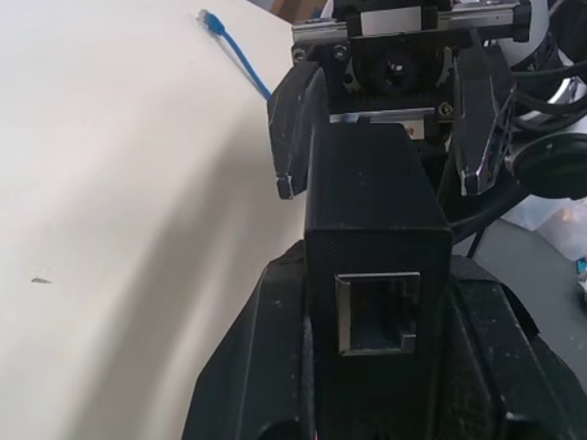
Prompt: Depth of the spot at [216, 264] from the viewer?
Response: 10.1 inches, roughly.

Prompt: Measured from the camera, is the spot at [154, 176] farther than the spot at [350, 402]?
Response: Yes.

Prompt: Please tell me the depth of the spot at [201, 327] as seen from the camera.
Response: Its depth is about 8.9 inches.

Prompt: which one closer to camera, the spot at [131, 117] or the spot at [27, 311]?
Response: The spot at [27, 311] is the nearer one.

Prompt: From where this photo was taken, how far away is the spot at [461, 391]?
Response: The spot at [461, 391] sits about 2.6 inches away.

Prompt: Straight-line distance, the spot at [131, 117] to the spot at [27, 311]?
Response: Best guess: 6.3 inches.

